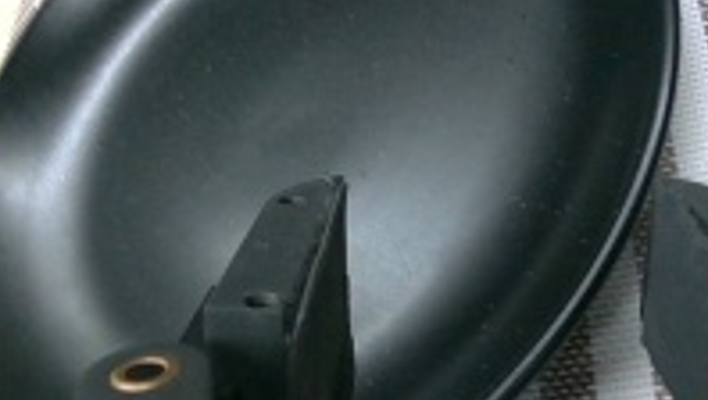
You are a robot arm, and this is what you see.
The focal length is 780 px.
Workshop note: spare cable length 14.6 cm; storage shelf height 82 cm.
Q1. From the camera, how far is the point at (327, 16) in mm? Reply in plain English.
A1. It's about 226 mm away.

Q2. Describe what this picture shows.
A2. A close view of a shiny dark plate or shallow dish on a light and brown woven surface, with black gripper parts in front of it.

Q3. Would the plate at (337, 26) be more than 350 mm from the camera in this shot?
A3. no

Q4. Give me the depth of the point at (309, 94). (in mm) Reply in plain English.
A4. The point at (309, 94) sits about 216 mm away.

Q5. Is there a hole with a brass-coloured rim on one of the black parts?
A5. Yes, there is one at the lower left.

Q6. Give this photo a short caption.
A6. Black gripper over a dark dish

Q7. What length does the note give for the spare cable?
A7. 14.6 cm

